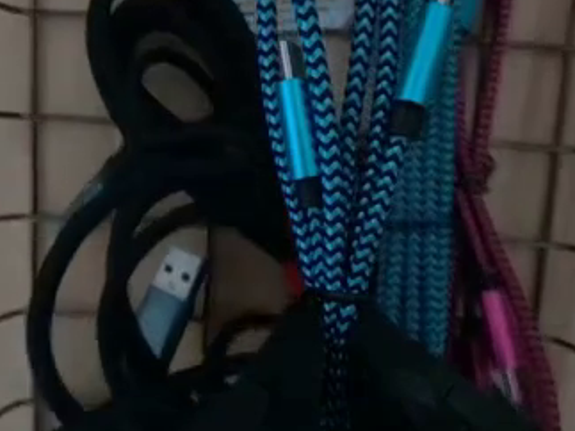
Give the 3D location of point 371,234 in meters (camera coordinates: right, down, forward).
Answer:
(0.015, 0.003, 0.103)

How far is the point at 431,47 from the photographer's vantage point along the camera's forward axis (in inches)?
4.14

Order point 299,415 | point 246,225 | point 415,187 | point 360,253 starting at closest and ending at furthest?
point 299,415 < point 360,253 < point 415,187 < point 246,225

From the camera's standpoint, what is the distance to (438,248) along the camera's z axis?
12.8 cm

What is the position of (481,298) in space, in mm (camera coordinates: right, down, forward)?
(46, 20, 134)

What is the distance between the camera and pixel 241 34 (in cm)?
14.4

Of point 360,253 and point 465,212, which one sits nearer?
point 360,253

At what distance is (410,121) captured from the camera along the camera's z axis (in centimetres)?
10.3

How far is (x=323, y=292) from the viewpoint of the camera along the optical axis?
0.335 feet

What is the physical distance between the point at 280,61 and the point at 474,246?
0.066m

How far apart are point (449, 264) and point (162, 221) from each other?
0.236 ft

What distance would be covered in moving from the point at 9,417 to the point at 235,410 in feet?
0.446

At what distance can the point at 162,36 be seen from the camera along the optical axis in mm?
152

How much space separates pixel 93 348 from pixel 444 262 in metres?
0.105

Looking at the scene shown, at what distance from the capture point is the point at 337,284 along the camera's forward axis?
10.2 centimetres

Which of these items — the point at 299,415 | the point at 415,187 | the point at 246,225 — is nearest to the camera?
the point at 299,415

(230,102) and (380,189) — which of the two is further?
(230,102)

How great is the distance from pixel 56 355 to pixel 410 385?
0.423 ft

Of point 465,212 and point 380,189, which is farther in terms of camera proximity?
point 465,212

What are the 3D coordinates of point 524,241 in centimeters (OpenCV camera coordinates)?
(7.0, 0.8, 17.0)

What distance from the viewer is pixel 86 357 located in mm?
169

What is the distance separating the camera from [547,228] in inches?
6.70

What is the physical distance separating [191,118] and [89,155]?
3.1cm
